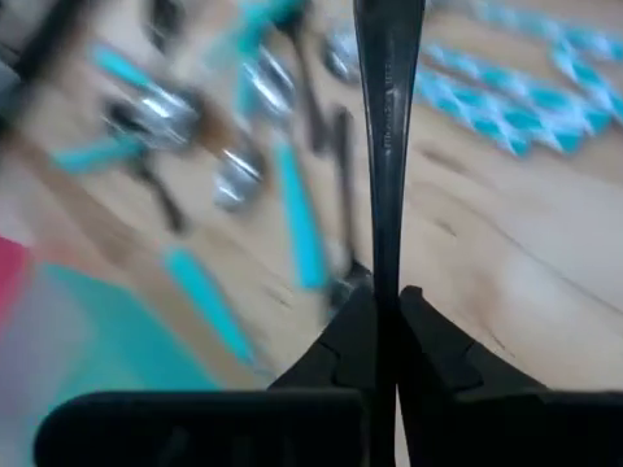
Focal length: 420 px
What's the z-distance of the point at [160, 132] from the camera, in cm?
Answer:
It's roughly 40.3 cm from the lens.
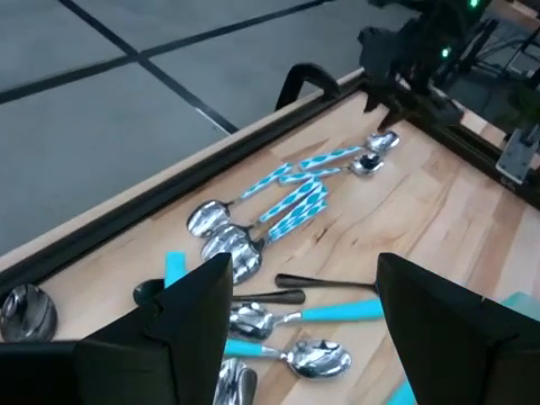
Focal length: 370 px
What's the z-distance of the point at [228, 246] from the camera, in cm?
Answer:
It's roughly 39.0 cm from the lens.
